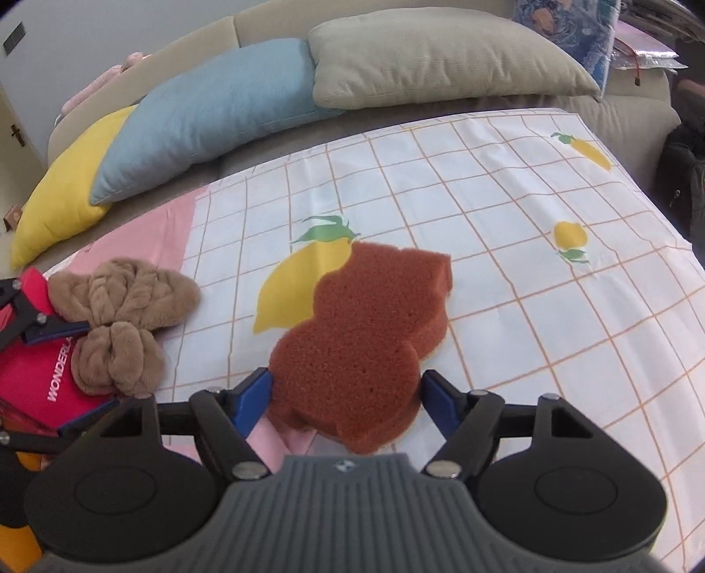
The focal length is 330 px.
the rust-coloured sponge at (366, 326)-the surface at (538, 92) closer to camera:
the rust-coloured sponge at (366, 326)
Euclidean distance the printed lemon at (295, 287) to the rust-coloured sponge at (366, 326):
11.8 cm
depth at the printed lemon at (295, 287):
24.0 cm
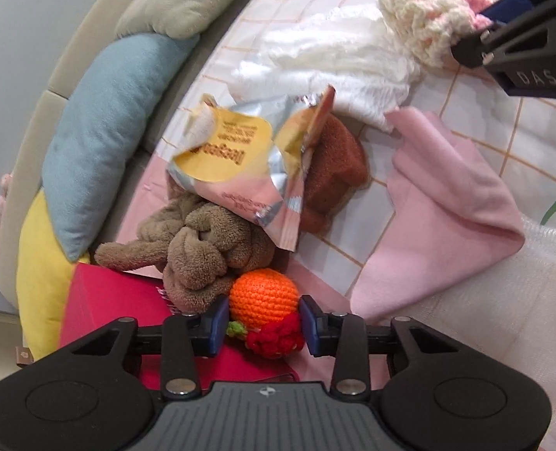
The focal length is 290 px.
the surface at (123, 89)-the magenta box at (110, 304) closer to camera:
the magenta box at (110, 304)
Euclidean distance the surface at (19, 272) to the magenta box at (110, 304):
70.7 cm
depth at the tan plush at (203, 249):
15.1 cm
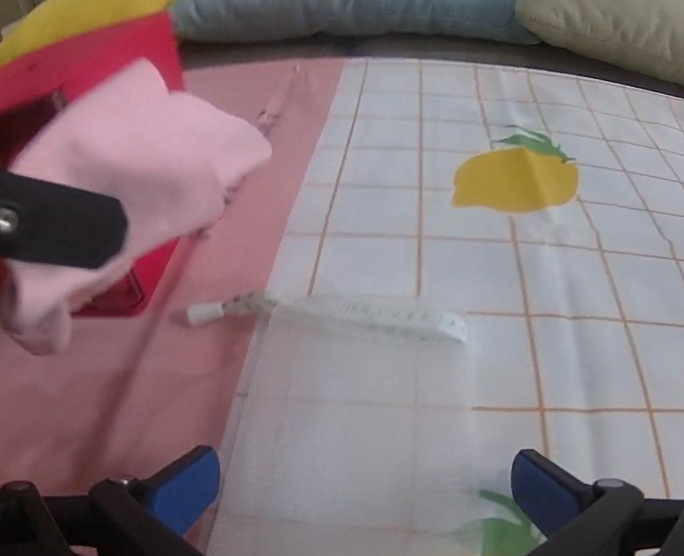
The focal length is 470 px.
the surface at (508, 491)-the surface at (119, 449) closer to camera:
the surface at (508, 491)
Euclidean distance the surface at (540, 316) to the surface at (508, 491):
8.3 cm
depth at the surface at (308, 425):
16.5 cm
